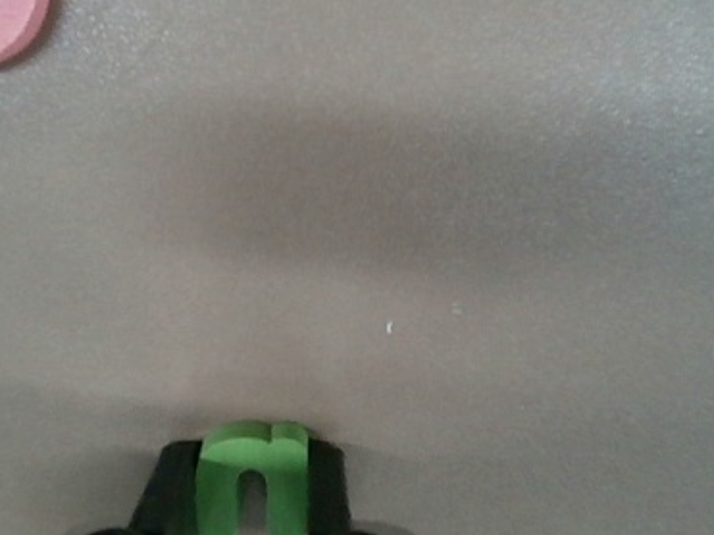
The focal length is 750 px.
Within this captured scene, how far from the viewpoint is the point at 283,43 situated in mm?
138

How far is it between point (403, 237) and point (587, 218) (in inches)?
1.45

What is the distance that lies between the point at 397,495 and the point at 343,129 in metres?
0.079

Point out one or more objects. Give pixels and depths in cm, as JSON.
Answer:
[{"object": "small green letter", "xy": [253, 464], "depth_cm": 14.9}]

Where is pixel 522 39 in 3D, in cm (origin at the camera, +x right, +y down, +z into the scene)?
(3.1, -4.3, 14.2)

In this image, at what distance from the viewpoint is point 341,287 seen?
15.1cm

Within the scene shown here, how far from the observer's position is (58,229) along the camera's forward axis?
0.470 ft

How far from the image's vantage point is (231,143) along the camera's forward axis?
0.142 metres

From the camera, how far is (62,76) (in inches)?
5.35

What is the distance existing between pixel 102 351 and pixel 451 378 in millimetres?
72

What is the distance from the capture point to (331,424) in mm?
159

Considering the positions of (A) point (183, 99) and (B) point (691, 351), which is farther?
(B) point (691, 351)

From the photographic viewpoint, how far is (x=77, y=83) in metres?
0.137

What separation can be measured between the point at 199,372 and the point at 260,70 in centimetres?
6.2

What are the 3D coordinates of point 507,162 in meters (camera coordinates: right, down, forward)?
(0.029, -0.021, 0.148)

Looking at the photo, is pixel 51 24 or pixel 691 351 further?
pixel 691 351

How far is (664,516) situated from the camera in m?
0.171
